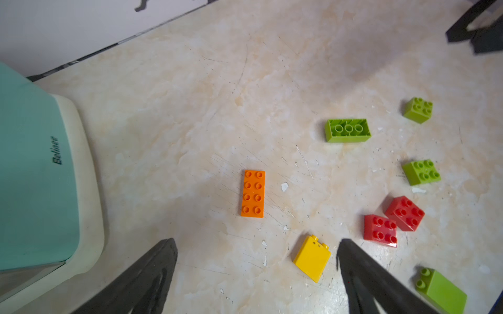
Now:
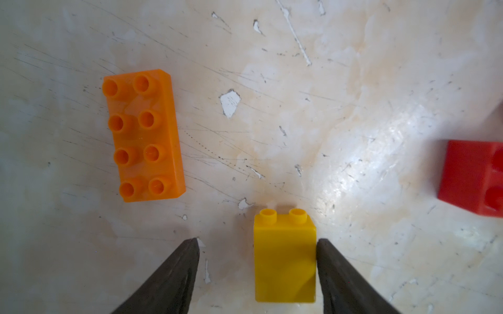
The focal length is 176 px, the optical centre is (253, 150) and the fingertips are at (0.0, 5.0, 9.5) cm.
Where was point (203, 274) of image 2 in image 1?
[263, 260]
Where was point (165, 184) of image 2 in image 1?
[261, 210]
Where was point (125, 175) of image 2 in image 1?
[246, 204]
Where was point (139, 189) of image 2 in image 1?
[250, 210]
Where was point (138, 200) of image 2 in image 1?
[247, 216]
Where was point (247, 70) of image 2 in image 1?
[291, 176]
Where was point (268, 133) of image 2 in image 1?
[297, 200]
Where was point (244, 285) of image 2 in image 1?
[281, 270]
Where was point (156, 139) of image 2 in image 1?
[261, 193]
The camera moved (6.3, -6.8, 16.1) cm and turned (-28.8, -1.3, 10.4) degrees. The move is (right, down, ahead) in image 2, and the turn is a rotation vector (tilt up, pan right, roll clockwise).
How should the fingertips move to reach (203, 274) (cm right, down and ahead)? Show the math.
Same point in image 1: (263, 260)
Lens distortion: small
With the camera's turn undone = (263, 260) rotated by (28.8, 1.3, -10.4) degrees = (275, 157)
Parallax in y = 157 - 274 = -117 px
Pixels from centre = 157 - 150 = 7 px
Depth = (focal length · move down - pixels from centre · move ahead) / parallax = (176 · (-6.8) - 7 · 16.1) / (-117) = (-1196.8 - 112.7) / (-117) = -1309.5 / (-117) = 11.2 cm
Right of the camera ≈ -3.2 cm
Down from the camera ≈ 7.4 cm
Offset = (right, down, depth) - fingertips = (-3.2, 7.4, 11.2) - (0.0, 5.0, 9.5) = (-3.2, 2.4, 1.7) cm
Between the fingers? no
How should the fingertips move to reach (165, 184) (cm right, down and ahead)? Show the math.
Same point in image 1: (261, 210)
Lens distortion: small
With the camera's turn undone = (261, 210) rotated by (28.8, 1.3, -10.4) degrees = (267, 117)
Parallax in x = 267 - 165 = 102 px
Pixels from centre = 267 - 253 = 14 px
Depth = (focal length · move right - pixels from centre · move ahead) / parallax = (176 · 6.3 - 14 · 16.1) / 102 = (1108.8 - 225.4) / 102 = 883.4 / 102 = 8.7 cm
Right of the camera = (x - centre x) · depth / focal length = (165 - 253) · 8.7 / 176 = -4.3 cm
Down from the camera = (y - centre y) · depth / focal length = (184 - 150) · 8.7 / 176 = 1.7 cm
Offset = (right, down, depth) - fingertips = (-4.3, 1.7, 8.7) - (0.0, 5.0, 9.5) = (-4.3, -3.3, -0.8) cm
Between the fingers? no
